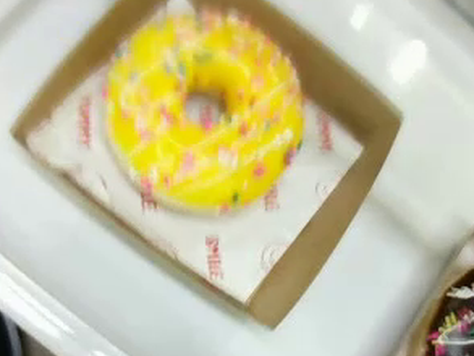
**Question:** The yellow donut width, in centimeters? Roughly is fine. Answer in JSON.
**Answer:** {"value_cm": 9}

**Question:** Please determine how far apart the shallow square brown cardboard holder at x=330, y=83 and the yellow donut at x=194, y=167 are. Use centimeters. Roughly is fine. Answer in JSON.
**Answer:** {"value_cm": 9}

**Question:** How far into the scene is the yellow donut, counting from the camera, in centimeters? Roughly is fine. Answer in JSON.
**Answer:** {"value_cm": 25}

